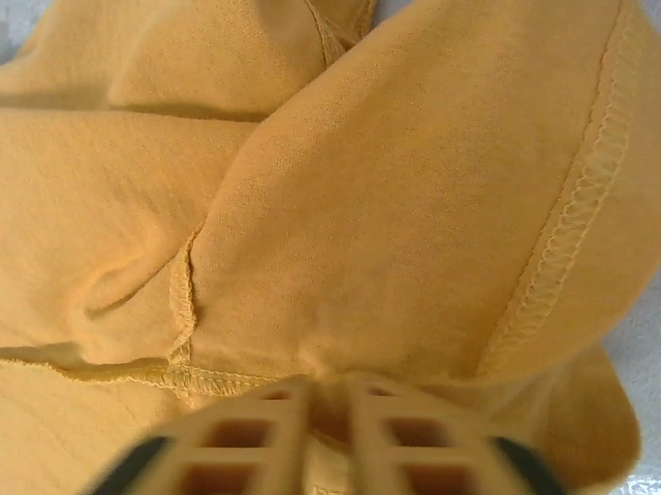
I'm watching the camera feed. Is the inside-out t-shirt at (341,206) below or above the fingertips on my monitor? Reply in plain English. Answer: The inside-out t-shirt at (341,206) appears above the fingertips in the image.
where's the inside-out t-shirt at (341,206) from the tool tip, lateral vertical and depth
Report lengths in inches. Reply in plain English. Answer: 0.1 inches to the right, 1.4 inches up and 0.9 inches forward, gripper frame.
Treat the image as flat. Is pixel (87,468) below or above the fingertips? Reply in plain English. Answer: Pixel (87,468) appears below the fingertips in the image.
